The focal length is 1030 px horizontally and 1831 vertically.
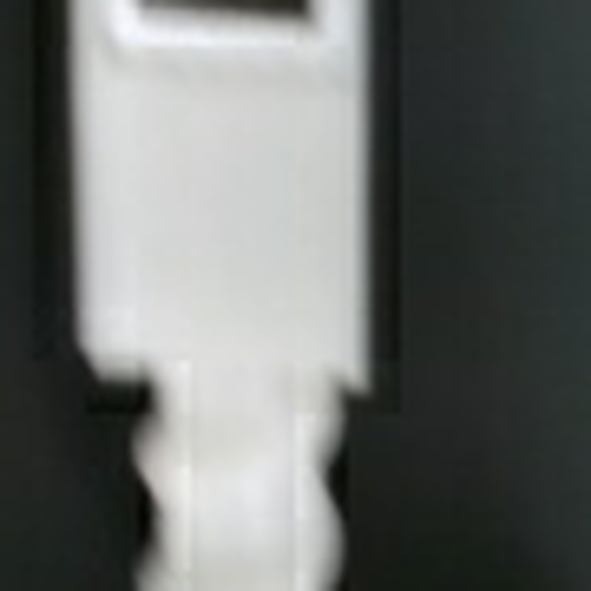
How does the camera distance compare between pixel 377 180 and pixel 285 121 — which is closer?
pixel 285 121

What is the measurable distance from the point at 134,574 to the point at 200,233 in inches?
1.74

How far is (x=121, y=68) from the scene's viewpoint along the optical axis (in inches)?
4.61

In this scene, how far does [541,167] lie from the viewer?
14.3cm

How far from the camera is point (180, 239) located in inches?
4.65

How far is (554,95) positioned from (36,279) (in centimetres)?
7.4

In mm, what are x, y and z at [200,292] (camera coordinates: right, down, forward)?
(-11, 0, 118)

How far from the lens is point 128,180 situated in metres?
0.118

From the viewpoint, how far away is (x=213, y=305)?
11.8 centimetres

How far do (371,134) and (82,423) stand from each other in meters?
0.047

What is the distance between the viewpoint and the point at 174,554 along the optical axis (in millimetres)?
127

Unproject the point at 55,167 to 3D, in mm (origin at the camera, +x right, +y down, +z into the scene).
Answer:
(-33, -10, 148)

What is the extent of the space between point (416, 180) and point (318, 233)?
3.1 centimetres

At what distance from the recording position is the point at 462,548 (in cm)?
14.8

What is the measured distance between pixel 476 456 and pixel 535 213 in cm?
2.1

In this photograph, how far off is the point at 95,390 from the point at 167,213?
1.45 inches

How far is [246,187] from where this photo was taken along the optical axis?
0.117 metres

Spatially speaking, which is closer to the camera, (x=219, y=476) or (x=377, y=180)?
(x=219, y=476)

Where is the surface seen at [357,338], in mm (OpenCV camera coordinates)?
(7, 3, 119)

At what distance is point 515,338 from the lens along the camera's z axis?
0.145 metres
